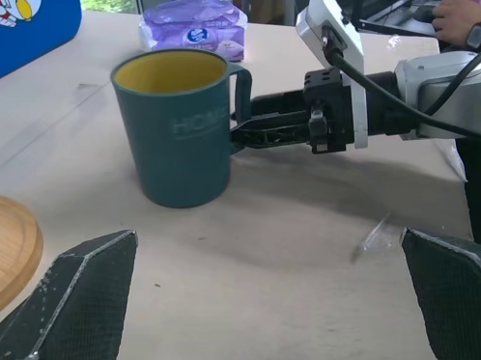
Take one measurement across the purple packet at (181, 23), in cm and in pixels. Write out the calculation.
Actual size ≈ 12.6 cm
Edges: (143, 18), (243, 32)
Size in pixels = √((243 - 143)² + (32 - 18)²) = 101 px
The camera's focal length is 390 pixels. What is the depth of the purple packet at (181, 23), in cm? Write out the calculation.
Distance = focal length × actual size / size in pixels = 390 × 12.6 / 101 = 48.7 cm
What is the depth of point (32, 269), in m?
0.246
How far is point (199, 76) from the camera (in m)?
0.275
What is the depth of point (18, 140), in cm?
36.9
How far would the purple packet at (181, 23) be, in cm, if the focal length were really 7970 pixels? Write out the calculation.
Distance = focal length × actual size / size in pixels = 7970 × 12.6 / 101 = 994.3 cm
